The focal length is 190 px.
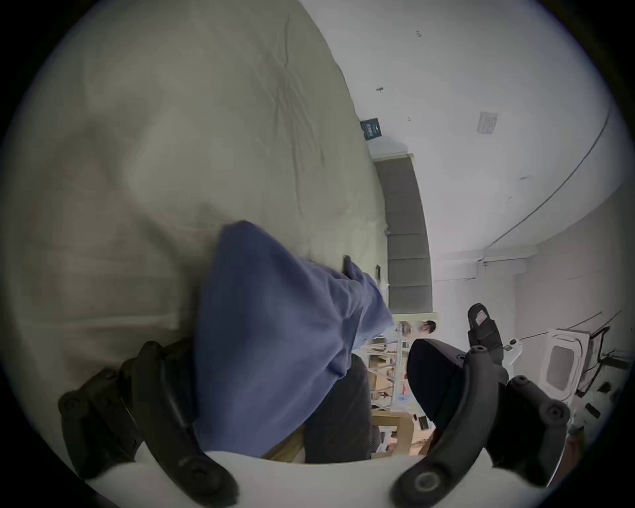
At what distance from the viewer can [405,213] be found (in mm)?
1111

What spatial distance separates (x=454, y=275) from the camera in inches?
182.53

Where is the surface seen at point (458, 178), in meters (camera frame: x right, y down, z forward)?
(1.404, -0.762, 1.436)

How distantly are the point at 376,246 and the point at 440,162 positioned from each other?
122.9 cm

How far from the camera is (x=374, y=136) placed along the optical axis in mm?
1133

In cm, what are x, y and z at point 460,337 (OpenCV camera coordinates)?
(410.8, 239.9, 405.5)

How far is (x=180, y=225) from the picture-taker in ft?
0.239

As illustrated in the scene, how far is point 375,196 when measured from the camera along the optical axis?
90.9cm

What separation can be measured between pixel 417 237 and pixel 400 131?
764 mm

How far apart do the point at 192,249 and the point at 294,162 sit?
0.148m

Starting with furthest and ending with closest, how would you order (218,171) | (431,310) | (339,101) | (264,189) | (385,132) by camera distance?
1. (385,132)
2. (431,310)
3. (339,101)
4. (264,189)
5. (218,171)

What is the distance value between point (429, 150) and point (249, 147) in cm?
162.3

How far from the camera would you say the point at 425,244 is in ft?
3.387

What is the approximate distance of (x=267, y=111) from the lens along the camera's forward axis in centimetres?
13.0

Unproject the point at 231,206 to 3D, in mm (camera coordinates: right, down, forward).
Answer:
(-43, -24, 85)

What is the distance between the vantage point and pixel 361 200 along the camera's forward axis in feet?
1.744

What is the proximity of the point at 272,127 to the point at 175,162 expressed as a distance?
10.5 cm

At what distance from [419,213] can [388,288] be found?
52.9 centimetres

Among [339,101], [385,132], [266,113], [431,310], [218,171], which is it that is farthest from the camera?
[385,132]

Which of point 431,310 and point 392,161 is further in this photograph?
point 392,161

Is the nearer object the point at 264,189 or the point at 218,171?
the point at 218,171

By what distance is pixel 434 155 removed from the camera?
1220 millimetres

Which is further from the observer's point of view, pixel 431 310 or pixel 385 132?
pixel 385 132
